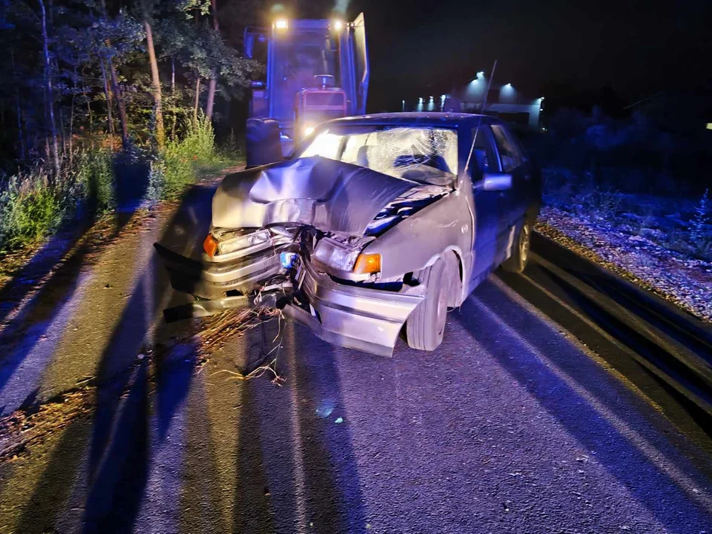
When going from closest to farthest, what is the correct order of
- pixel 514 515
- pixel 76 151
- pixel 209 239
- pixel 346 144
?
pixel 514 515, pixel 209 239, pixel 346 144, pixel 76 151

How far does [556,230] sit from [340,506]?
6.90 meters

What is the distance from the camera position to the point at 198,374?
362 cm

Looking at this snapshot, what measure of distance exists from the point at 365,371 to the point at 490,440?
1.01 metres

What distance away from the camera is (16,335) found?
4.05 m

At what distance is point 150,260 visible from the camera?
6.03 m

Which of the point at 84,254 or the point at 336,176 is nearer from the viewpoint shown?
the point at 336,176

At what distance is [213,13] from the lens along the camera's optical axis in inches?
728

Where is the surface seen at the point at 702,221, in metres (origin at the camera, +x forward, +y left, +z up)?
(9.06, -5.59, 0.73)

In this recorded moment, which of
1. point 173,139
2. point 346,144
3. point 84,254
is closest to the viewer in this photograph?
point 346,144

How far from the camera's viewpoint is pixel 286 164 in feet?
13.9

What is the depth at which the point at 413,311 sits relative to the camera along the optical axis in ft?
12.3

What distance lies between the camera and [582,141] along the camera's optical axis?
2208 cm

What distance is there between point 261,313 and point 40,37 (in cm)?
975

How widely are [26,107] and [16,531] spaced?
12.2m

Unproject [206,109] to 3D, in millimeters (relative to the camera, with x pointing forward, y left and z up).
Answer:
(17924, 5130, 5398)

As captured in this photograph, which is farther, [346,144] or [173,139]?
[173,139]

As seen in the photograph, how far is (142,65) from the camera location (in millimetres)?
15939

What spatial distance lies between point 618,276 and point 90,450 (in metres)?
5.56

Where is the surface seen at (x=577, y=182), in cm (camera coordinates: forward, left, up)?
(1282, -513, 197)

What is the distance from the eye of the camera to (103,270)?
5.65 metres

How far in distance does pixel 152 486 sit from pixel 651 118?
29.6 metres

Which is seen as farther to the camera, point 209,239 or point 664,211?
point 664,211
